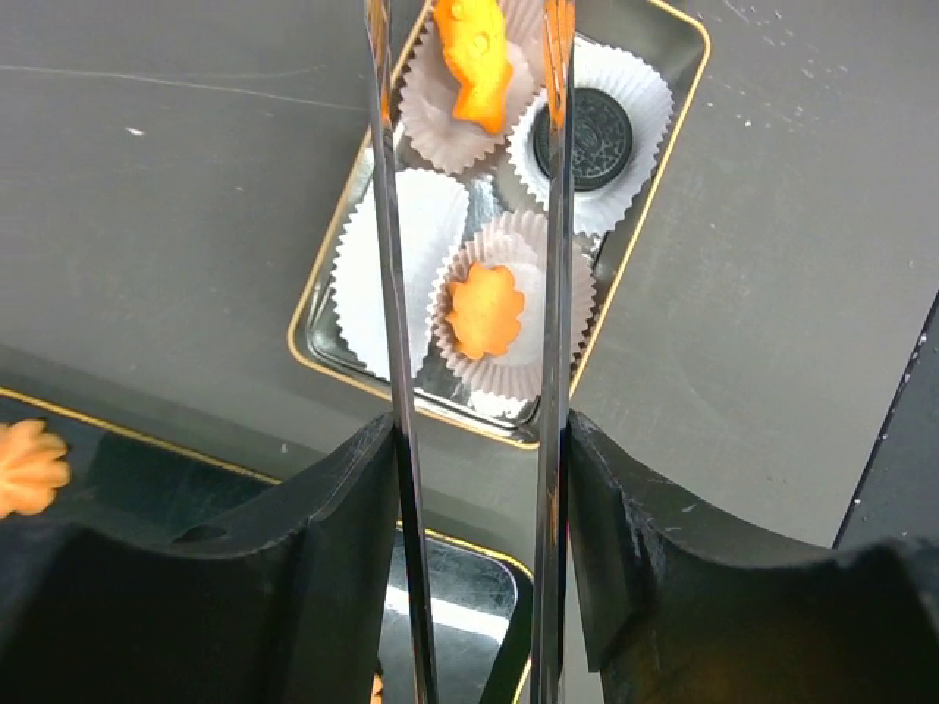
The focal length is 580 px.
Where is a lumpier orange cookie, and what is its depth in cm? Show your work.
Location: (477, 75)
Edge pixels: (448, 70), (509, 61)
Apparent size = √((509 - 448)² + (70 - 61)²) = 62 px
Real size ≈ 2.7 cm
Distance from the camera = focal length · real size / apparent size = 580 · 2.7 / 62 = 25.3 cm
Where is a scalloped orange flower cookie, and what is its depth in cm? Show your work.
Location: (484, 311)
Edge pixels: (480, 359), (489, 267)
Apparent size = √((489 - 480)² + (359 - 267)²) = 92 px
Real size ≈ 4.1 cm
Distance from the camera = focal length · real size / apparent size = 580 · 4.1 / 92 = 25.8 cm
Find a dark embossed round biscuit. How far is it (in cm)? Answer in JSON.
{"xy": [580, 135], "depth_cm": 26.0}
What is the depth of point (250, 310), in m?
0.265
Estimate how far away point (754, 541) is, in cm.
6.8
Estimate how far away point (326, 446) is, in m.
0.273
